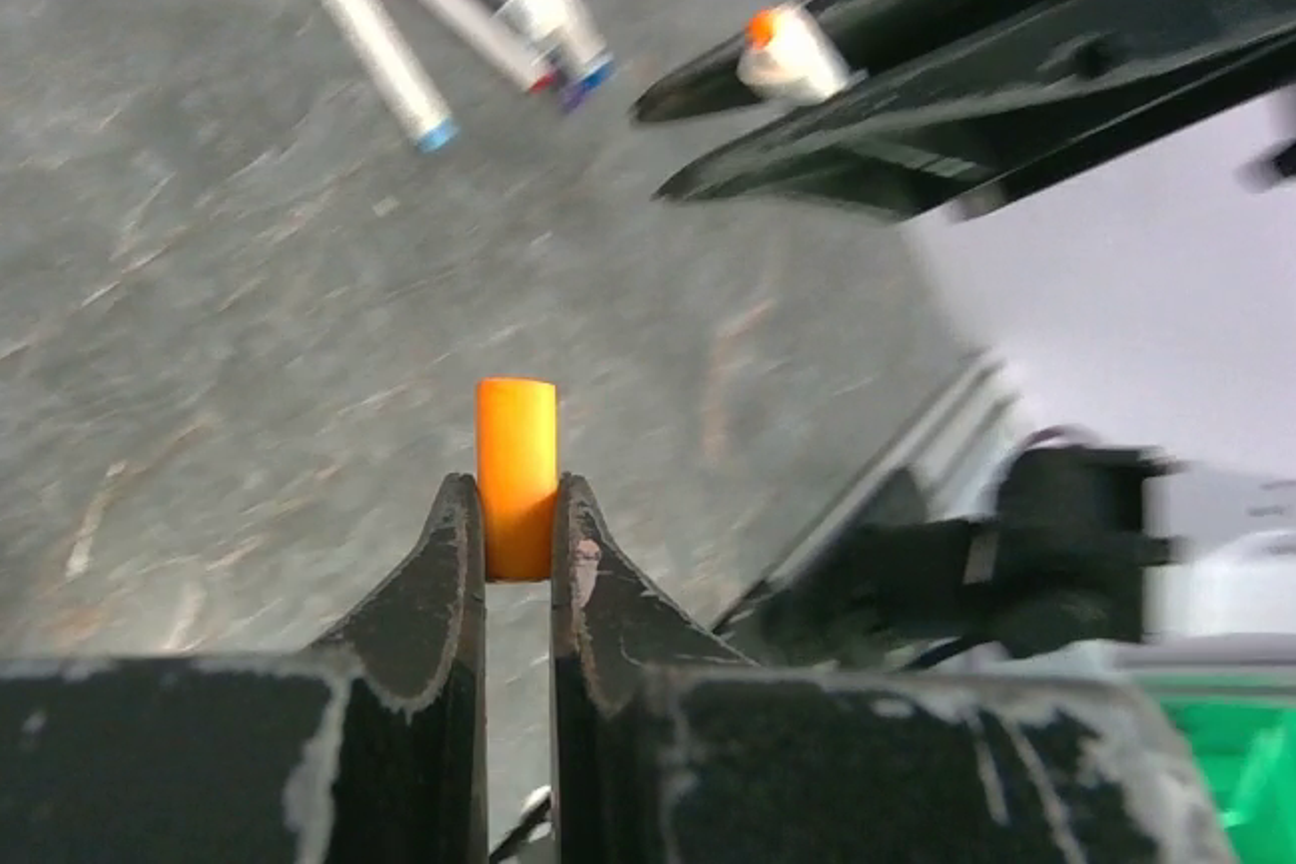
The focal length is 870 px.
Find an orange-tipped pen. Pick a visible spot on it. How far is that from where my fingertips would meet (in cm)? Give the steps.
Where the fingertips would meet: pixel (523, 495), depth ≈ 14.9 cm
Orange-tipped pen: pixel (512, 400), depth ≈ 13.0 cm
Ahead = object depth - fingertip depth = 13.0 - 14.9 = -1.9 cm
Right of the fingertips ≈ -0.1 cm
Down from the fingertips ≈ -1.7 cm
Distance = √(ahead² + right² + down²) = √((-1.9)² + (-0.1)² + (-1.7)²) = 2.6 cm
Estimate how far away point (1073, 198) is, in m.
0.619
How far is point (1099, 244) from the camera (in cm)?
62.1
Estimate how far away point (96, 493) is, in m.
0.241
